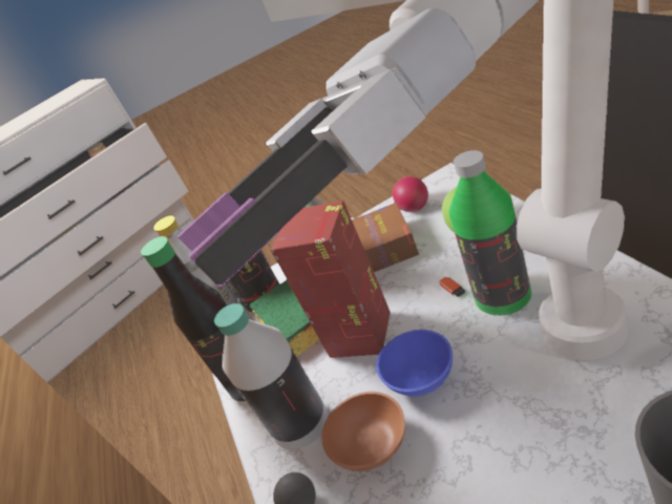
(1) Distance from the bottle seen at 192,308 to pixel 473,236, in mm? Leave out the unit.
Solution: 312
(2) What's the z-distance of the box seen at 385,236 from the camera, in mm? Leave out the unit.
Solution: 775
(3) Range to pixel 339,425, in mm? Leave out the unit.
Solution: 586
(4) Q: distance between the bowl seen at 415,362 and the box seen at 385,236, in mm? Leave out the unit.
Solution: 209
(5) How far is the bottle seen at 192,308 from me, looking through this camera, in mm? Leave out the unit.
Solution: 602
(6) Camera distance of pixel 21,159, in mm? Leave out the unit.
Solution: 1886
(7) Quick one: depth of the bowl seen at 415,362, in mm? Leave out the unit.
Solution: 630
